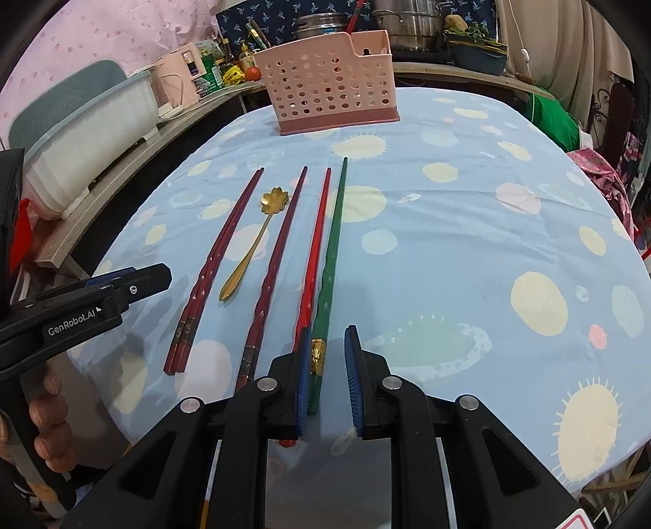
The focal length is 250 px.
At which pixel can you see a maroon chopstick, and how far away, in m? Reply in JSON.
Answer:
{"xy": [281, 248], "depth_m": 0.185}

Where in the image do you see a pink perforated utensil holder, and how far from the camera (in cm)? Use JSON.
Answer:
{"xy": [332, 92], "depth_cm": 28.0}

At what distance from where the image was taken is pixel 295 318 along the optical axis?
0.483 feet

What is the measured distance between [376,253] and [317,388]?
0.09 metres

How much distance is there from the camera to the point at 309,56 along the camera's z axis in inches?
9.37

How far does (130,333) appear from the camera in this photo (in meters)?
0.17

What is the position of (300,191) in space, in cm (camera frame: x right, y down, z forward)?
(-2.5, -7.8, 23.0)

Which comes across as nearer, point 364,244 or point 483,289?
point 483,289

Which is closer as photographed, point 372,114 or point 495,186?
point 495,186

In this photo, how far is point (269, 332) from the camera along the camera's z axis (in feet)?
0.47

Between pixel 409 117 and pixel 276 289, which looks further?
pixel 409 117

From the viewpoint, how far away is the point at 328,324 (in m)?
0.14

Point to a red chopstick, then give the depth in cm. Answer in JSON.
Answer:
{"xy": [317, 240], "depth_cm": 18.2}

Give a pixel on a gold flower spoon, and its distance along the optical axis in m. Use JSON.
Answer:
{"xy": [274, 201], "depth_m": 0.217}

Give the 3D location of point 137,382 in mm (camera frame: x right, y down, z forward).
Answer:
(-144, 83, 137)

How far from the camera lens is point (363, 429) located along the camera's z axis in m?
0.06

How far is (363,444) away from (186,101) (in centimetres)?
98.4

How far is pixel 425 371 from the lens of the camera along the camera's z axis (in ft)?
0.37

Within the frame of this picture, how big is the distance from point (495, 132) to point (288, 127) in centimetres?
30.8

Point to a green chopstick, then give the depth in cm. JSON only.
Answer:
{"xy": [332, 260], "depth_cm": 16.7}

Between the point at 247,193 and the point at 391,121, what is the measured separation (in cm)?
22.5

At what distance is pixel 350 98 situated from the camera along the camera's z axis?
0.935 feet
